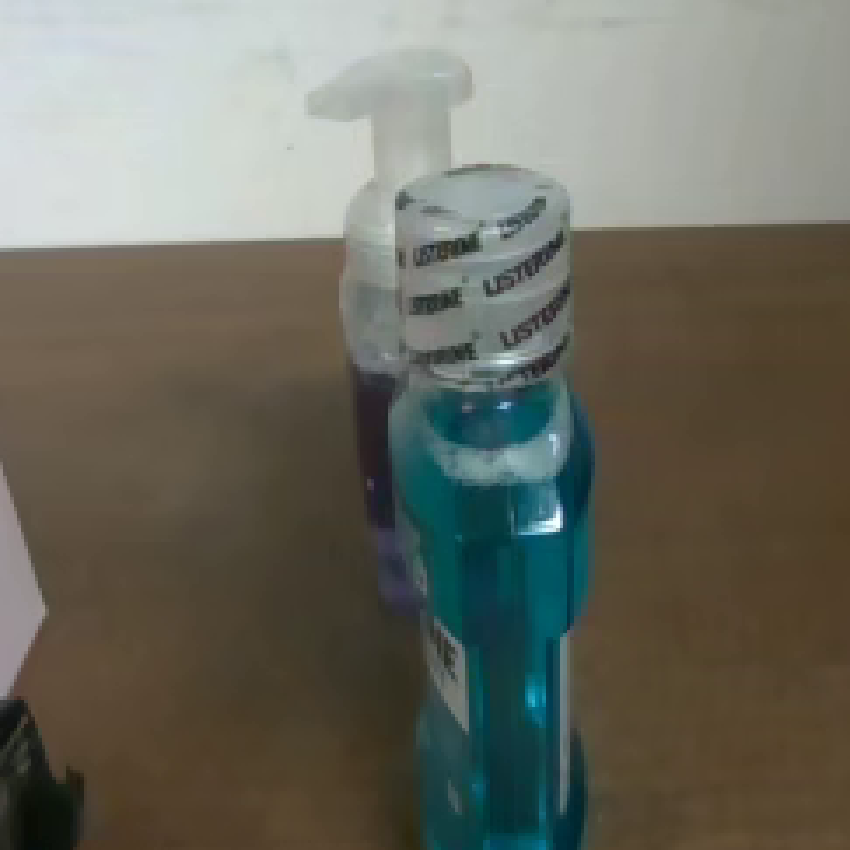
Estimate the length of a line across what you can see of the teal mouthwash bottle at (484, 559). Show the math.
True size ≈ 3.3 cm
Opposite edges: (411, 566), (585, 551)
Apparent size = √((585 - 411)² + (566 - 551)²) = 175 px
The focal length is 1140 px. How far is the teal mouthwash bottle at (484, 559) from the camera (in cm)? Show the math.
Depth = focal length · true size / apparent size = 1140 · 3.3 / 175 = 21.5 cm
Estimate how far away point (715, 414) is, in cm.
47.0
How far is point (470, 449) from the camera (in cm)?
20.4
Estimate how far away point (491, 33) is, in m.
0.587
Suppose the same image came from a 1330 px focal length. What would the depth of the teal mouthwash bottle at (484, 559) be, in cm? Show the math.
Depth = focal length · true size / apparent size = 1330 · 3.3 / 175 = 25.1 cm
